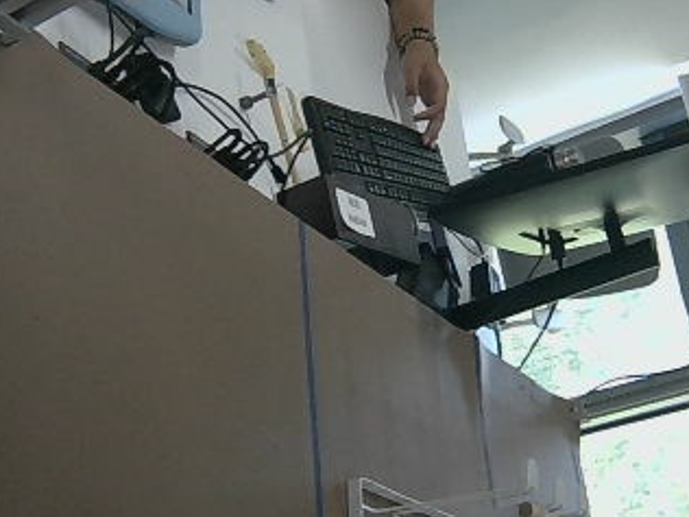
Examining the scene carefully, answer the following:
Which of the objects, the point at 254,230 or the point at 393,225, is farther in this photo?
the point at 393,225

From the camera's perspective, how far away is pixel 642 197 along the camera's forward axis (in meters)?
1.286

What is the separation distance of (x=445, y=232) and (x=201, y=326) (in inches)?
28.51

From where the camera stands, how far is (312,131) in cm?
130.6

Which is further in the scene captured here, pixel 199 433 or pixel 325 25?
pixel 325 25

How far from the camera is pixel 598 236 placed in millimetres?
1473

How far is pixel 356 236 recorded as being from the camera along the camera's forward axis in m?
1.183

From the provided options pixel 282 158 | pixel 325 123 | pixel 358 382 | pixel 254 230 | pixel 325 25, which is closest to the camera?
pixel 254 230

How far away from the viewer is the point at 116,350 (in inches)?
27.28

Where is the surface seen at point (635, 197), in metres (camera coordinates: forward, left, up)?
(1.279, -0.369, 0.077)

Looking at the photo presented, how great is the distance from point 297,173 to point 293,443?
1.539 feet

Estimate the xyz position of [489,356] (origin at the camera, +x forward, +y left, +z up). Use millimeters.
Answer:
(1354, -195, -132)

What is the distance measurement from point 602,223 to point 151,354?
84.0 cm

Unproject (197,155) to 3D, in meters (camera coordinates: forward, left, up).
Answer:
(0.861, 0.124, 0.086)

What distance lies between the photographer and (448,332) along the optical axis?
1244mm

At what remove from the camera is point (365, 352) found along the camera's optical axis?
1.025 metres

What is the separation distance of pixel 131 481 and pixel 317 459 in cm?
24.5

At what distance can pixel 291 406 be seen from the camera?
866 millimetres

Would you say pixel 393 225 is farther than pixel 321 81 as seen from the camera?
No

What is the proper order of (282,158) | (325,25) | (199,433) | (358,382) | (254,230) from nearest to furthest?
(199,433) → (254,230) → (358,382) → (282,158) → (325,25)

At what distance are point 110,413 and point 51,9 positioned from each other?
0.264 metres

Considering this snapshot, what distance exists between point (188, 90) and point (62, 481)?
554mm

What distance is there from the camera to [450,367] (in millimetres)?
1215
